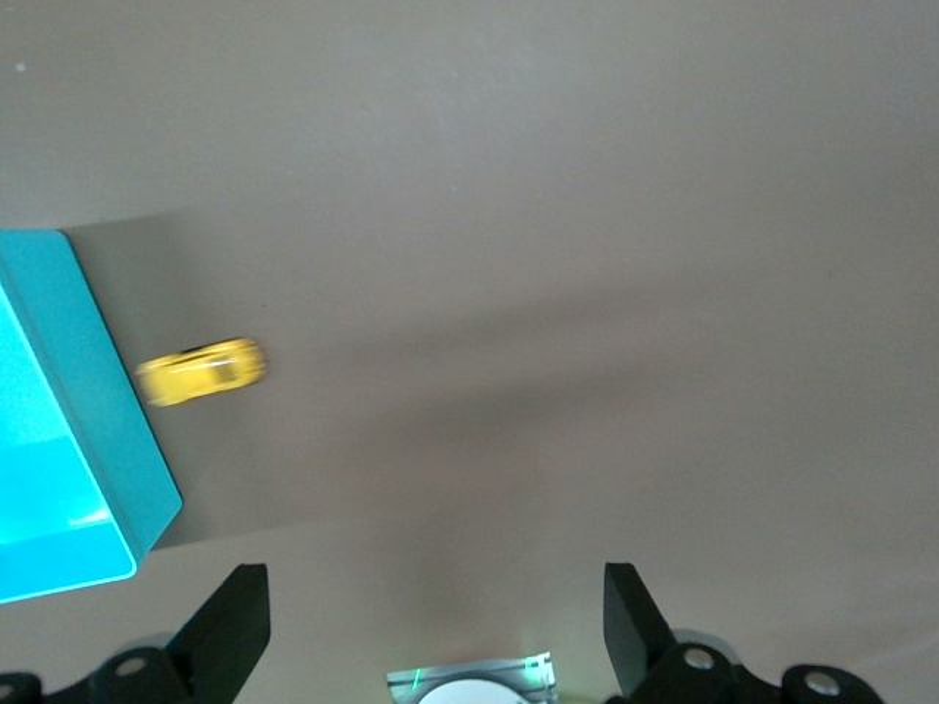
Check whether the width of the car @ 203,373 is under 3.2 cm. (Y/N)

N

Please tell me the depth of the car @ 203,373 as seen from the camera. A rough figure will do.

54 cm

